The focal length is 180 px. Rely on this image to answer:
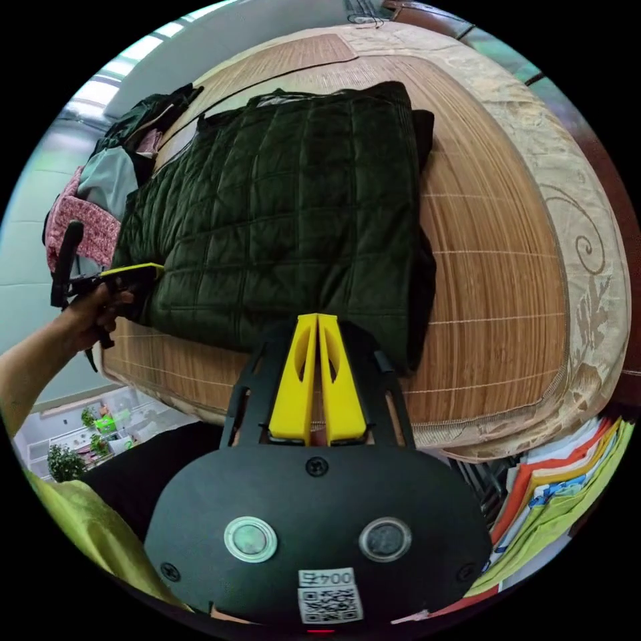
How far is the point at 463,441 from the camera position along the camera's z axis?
0.450 ft

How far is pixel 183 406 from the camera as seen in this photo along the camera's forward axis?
0.745 ft

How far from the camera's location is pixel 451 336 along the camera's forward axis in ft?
0.450

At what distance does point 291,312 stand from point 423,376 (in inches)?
4.97

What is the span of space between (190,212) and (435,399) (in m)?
0.333

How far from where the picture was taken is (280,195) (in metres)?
0.139

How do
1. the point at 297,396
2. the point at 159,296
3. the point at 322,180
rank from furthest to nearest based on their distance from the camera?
the point at 159,296 → the point at 322,180 → the point at 297,396

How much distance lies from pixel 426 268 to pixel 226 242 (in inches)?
7.01

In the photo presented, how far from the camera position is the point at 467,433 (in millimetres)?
132

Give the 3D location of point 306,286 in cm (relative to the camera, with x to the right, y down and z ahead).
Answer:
(-1.1, -2.9, 14.1)

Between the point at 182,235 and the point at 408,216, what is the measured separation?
0.777ft

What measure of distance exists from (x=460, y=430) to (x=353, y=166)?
0.848 feet

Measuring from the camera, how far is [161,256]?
0.188 meters

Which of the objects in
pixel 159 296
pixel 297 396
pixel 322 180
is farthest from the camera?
pixel 159 296

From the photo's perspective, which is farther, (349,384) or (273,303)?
(273,303)

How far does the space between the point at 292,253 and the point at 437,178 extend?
0.166m

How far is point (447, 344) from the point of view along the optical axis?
138 mm

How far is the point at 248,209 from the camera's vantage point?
148mm

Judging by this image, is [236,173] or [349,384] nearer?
[349,384]

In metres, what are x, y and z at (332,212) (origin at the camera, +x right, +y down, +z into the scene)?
(0.009, -0.086, 0.130)

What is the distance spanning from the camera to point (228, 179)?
152 mm

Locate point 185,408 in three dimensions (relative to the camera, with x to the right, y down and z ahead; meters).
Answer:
(-0.213, 0.134, 0.227)
